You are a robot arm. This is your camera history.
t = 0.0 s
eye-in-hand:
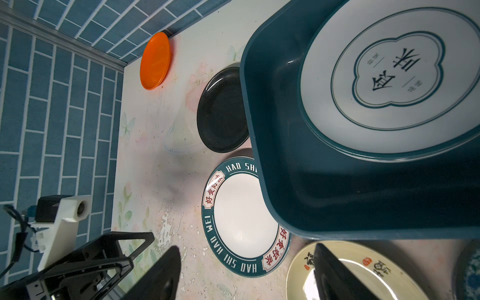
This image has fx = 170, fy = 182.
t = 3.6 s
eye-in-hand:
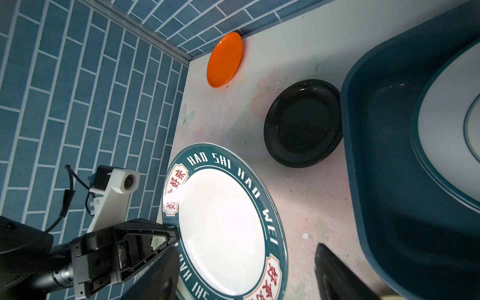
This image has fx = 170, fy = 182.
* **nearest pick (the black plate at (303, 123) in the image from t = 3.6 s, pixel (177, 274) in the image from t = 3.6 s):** pixel (177, 274) in the image from t = 3.6 s
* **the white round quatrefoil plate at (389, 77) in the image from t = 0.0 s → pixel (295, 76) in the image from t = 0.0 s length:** 0.116m
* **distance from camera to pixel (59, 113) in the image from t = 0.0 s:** 0.541m
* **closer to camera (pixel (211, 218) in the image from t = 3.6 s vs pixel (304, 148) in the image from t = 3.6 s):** pixel (211, 218) in the image from t = 3.6 s
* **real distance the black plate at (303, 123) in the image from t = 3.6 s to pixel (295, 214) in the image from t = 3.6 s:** 0.154m
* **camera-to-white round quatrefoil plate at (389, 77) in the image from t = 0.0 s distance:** 0.176m
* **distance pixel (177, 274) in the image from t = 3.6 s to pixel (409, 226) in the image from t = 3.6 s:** 0.263m
